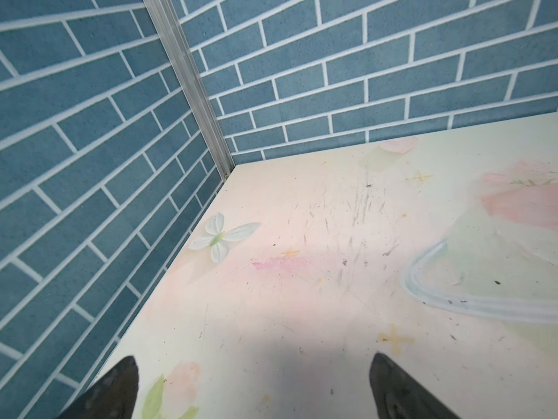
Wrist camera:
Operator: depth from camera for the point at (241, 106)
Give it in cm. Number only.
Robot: 50.8
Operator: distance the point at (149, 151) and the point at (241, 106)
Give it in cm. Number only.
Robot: 21.4
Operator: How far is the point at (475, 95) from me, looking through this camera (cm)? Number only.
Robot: 41.6
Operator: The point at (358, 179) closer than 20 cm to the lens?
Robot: No
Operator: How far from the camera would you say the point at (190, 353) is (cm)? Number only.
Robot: 22.5
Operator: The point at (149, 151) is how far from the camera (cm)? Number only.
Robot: 38.6
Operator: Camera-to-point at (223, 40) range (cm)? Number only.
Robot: 44.2
